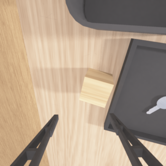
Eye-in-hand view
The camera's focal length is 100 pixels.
Distance from camera to pixel (98, 11): does it exceed 30 centimeters? Answer in JSON.
=> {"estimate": false}
Does the camera see pixel (27, 103) from a shorter distance than the cube at (96, 87)? Answer in JSON.
=> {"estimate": false}
Tell me how far into the scene pixel (146, 35) sits, measured from the camera. Measure in cm. Answer in JSON.
=> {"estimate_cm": 14.2}
The key at (159, 105) further away than pixel (30, 122)? Answer in JSON.
=> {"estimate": false}
What's the camera depth reading for pixel (89, 150), in cm? Answer in JSON.
=> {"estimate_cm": 27.7}
What distance separates pixel (54, 7) from the camera, in cm? Answer in JSON.
=> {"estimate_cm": 15.0}
